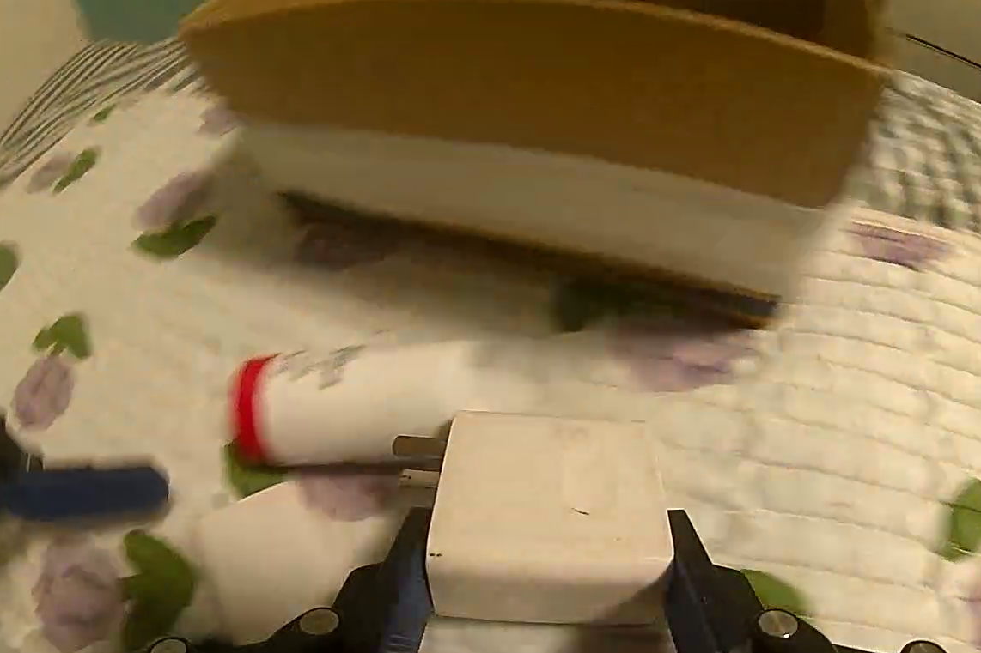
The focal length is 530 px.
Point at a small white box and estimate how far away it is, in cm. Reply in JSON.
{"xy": [551, 514], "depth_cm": 10.6}
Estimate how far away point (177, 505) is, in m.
0.147
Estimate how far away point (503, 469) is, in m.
0.115
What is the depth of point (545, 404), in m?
0.160
